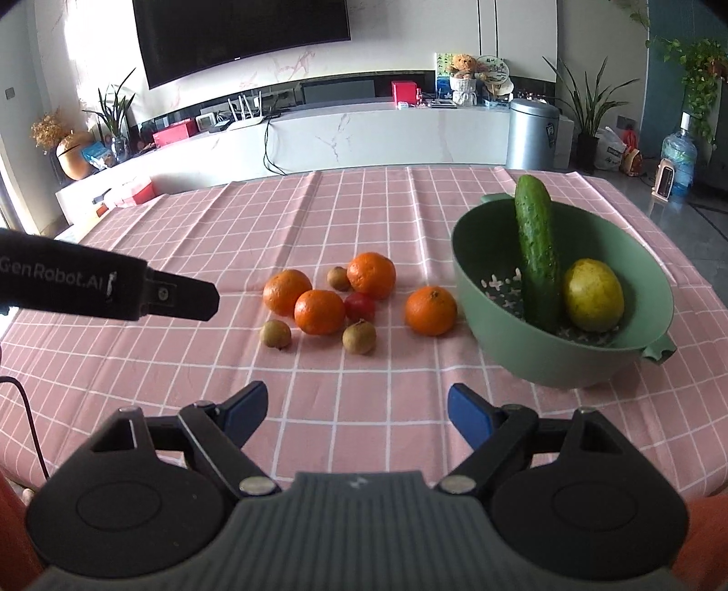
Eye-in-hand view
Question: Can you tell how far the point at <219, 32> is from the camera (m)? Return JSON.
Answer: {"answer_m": 1.253}

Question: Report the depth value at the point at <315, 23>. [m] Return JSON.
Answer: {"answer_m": 1.268}

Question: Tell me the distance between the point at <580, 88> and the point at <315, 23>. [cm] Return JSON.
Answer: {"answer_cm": 159.0}

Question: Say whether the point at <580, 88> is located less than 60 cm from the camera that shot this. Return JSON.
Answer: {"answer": false}

